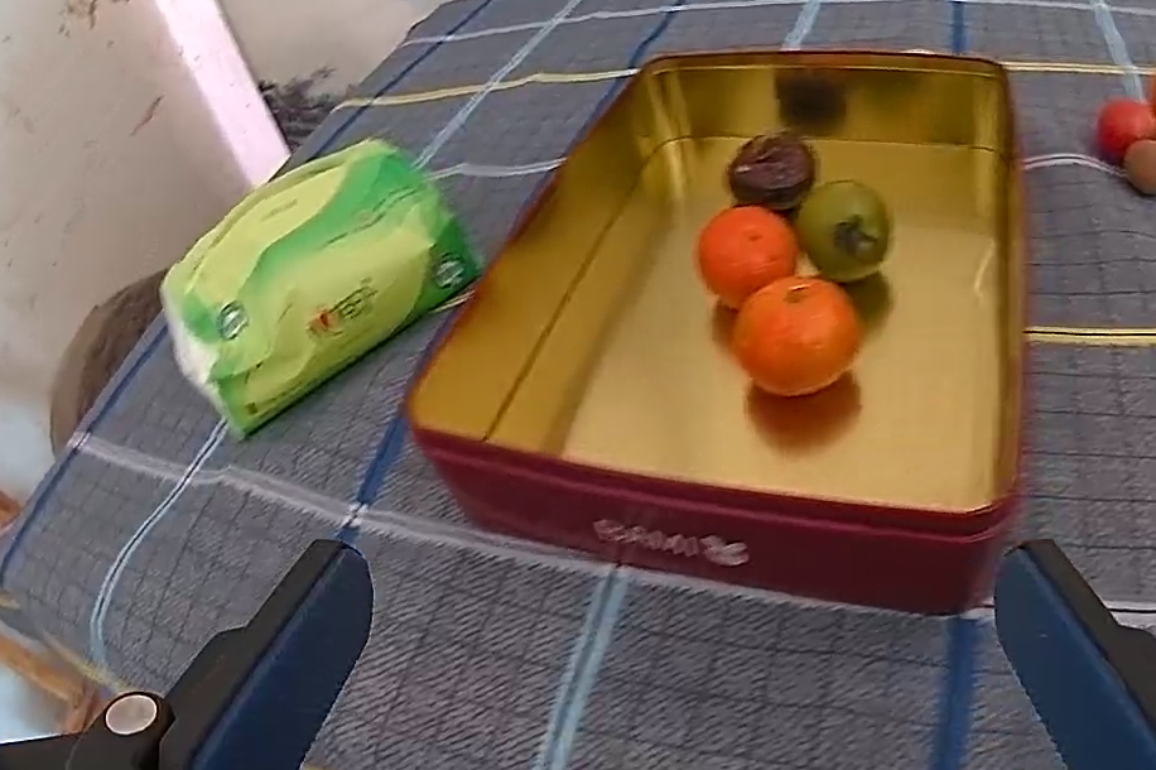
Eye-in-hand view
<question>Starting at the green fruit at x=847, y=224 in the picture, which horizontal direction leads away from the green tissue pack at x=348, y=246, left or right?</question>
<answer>right</answer>
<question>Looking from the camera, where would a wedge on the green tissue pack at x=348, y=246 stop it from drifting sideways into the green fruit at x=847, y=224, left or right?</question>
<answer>right</answer>
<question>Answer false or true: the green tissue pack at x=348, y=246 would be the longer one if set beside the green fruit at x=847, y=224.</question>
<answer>true</answer>
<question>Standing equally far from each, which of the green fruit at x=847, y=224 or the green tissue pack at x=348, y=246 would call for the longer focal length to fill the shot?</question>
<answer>the green fruit</answer>
